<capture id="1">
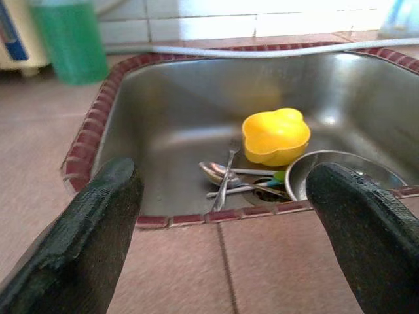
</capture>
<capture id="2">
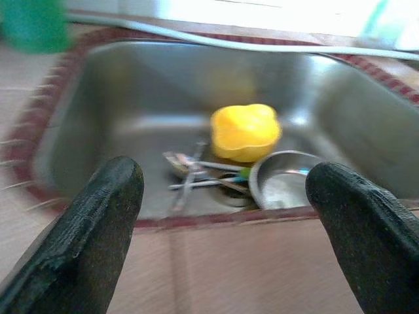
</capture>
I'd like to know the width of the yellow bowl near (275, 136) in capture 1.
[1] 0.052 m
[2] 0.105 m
2
